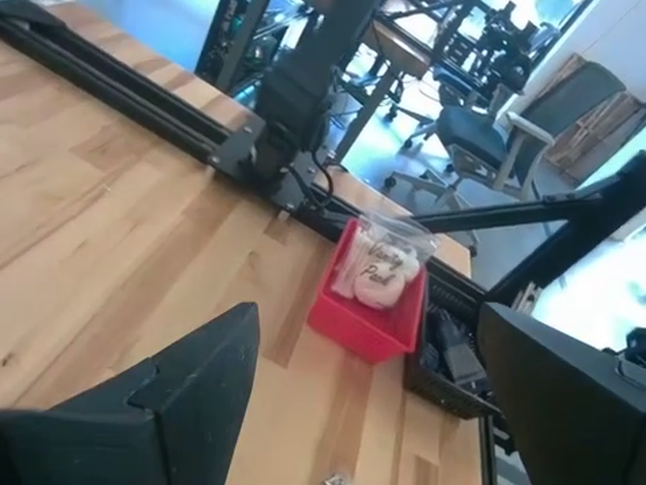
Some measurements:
**Which is farther from the spot the photo was taken from, the spot at pixel [527, 288] or the spot at pixel [267, 296]?
[A] the spot at pixel [527, 288]
[B] the spot at pixel [267, 296]**
[A] the spot at pixel [527, 288]

**distance from camera to the spot at pixel [547, 173]?
[A] 4214 mm
[B] 2696 mm**
[A] 4214 mm

**Which sits further from the lens, the spot at pixel [346, 124] or the spot at pixel [385, 372]?
[A] the spot at pixel [346, 124]
[B] the spot at pixel [385, 372]**
[A] the spot at pixel [346, 124]

**Estimate, in the real 3D scene, the distance from the spot at pixel [321, 248] to the spot at pixel [346, 124].
[A] 999 mm
[B] 682 mm
[C] 2141 mm
[D] 1462 mm**
[C] 2141 mm

